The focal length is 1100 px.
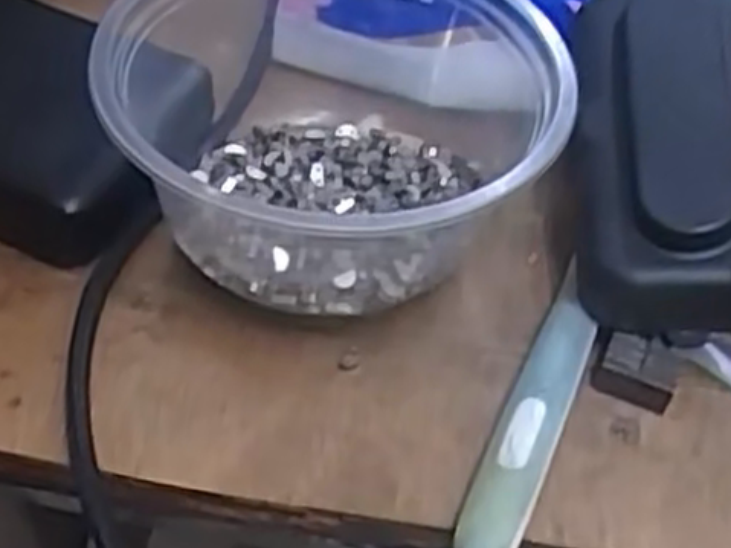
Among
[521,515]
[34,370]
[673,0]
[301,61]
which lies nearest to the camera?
[521,515]

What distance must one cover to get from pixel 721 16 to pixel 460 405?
0.403ft

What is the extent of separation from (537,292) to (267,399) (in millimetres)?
80

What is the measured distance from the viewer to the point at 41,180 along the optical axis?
27.8 centimetres

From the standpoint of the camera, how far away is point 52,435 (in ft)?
0.833

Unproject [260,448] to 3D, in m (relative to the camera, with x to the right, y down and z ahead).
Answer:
(-0.025, 0.040, 0.256)

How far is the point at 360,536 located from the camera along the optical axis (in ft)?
0.835

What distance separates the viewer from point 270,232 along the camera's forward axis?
0.284 meters

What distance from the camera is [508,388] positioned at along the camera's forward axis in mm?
272

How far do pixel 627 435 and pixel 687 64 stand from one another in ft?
0.315

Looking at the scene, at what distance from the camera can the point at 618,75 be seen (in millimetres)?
293

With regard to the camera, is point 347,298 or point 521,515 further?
point 347,298

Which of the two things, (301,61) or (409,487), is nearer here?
(409,487)

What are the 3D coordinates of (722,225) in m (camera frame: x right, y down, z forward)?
(0.082, -0.011, 0.259)

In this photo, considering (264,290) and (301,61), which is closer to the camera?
(264,290)

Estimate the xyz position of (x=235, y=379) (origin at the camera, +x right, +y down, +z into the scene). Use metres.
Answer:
(-0.032, 0.026, 0.270)

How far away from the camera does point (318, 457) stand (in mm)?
257

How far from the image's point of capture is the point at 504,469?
0.246 m

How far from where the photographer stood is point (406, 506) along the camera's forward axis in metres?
0.254

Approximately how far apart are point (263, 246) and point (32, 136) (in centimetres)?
7.0

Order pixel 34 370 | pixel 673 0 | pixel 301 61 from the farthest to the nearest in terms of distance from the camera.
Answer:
pixel 301 61, pixel 673 0, pixel 34 370

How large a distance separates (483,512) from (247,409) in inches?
2.42

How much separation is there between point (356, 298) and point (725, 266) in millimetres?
87
